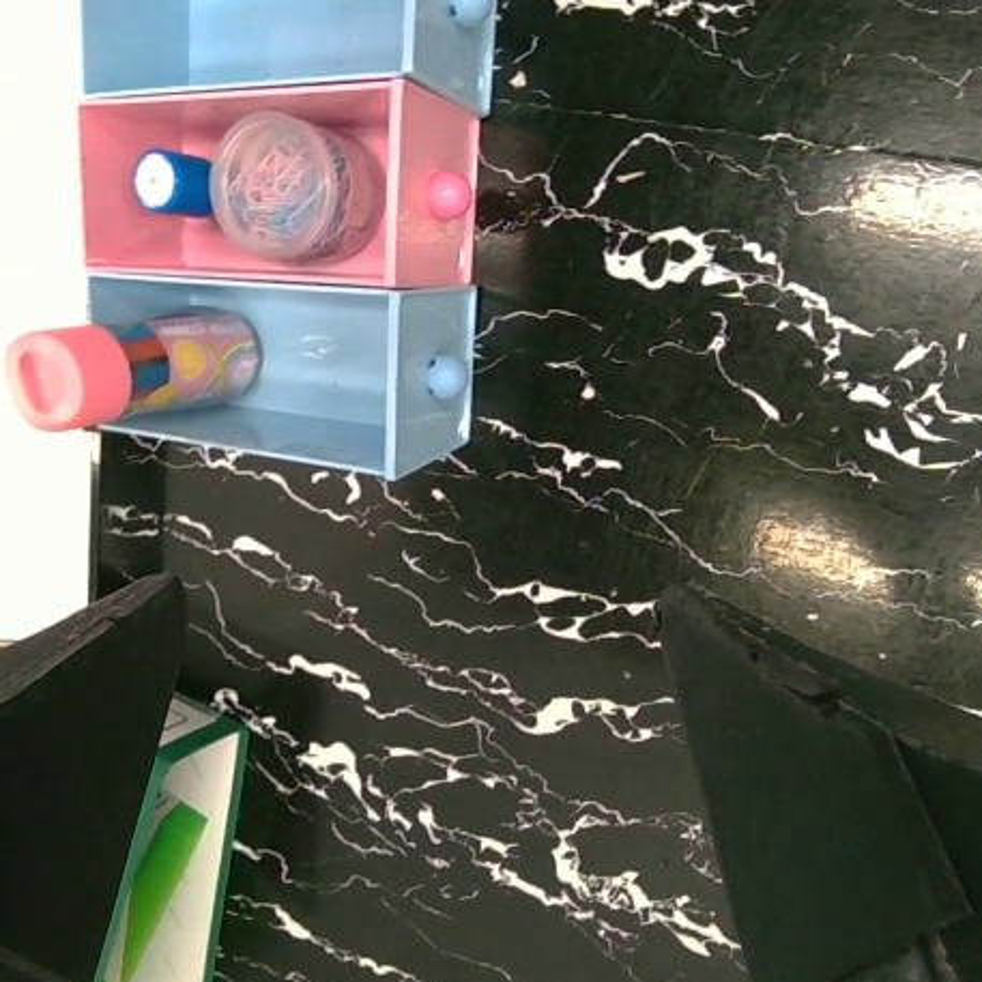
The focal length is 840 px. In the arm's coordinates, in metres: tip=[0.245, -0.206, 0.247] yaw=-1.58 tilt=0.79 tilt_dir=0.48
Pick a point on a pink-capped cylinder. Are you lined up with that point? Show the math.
Pink-capped cylinder: at (89, 374)
Where the gripper would land if lowered straight down: (664, 443)
Gap right in the image ~ -0.204 m
Gap up in the image ~ 0.028 m
Image right, in the arm's axes = (cos(yaw), sin(yaw)) = (cos(-1.58), sin(-1.58)) = (-0.009, -1.000)
Image up, in the arm's axes = (-sin(yaw), cos(yaw)) = (1.000, -0.009)
Move = gap right * image right + gap up * image up = -0.204 * (-0.009, -1.000) + 0.028 * (1.000, -0.009) = (0.030, 0.204) m
Target = tip + move = (0.245, -0.206) + (0.030, 0.204) = (0.275, -0.002) m
Length of the move = sqrt(0.030**2 + 0.204**2) = 0.206 m
Lined up (within 0.02 m)? 0.206 >= 0.02, so no
